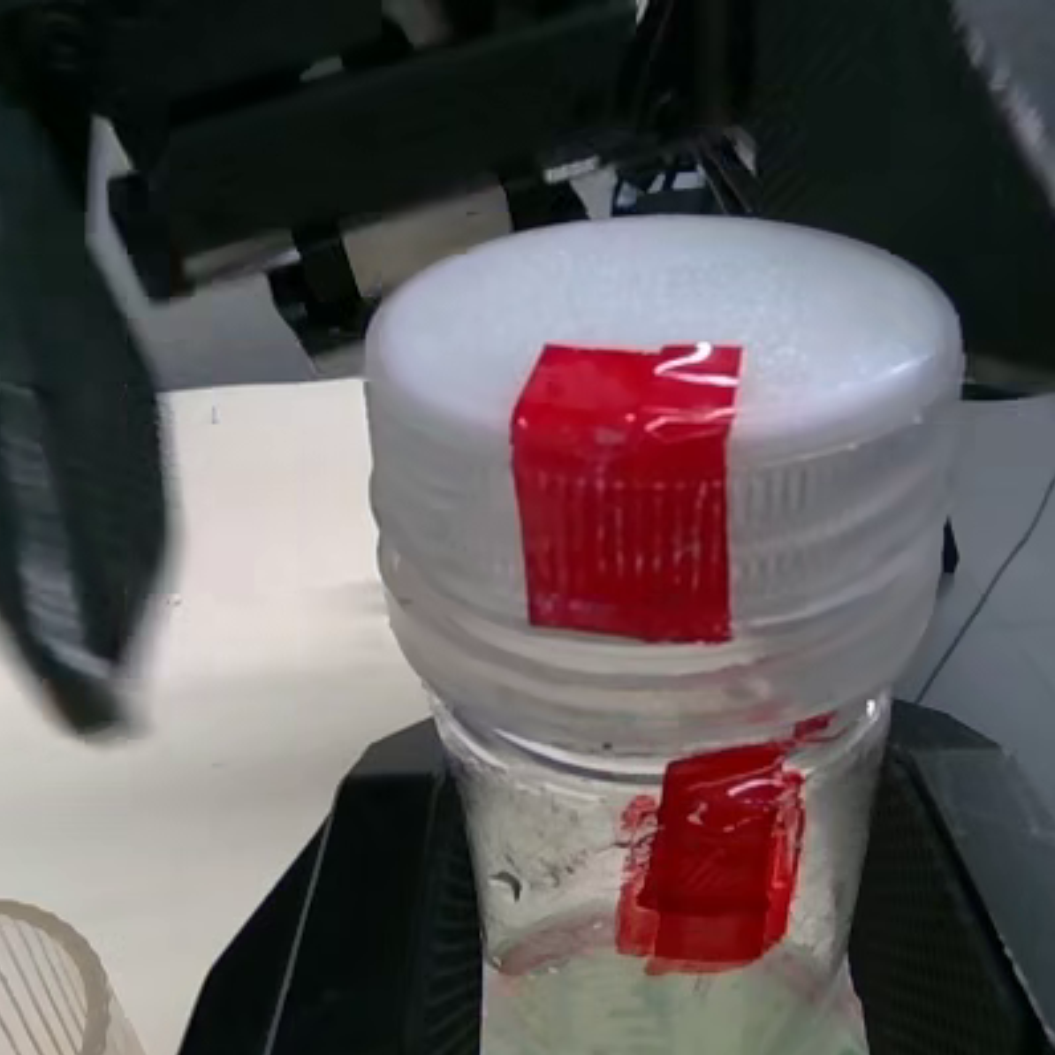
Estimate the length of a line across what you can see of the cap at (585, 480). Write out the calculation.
Physical size ≈ 3.4 cm
Endpoints: (371, 490), (946, 464)
Size in pixels = √((946 - 371)² + (490 - 464)²) = 576 px
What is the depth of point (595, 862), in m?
0.071
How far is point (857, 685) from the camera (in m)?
0.063
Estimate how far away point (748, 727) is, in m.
0.062
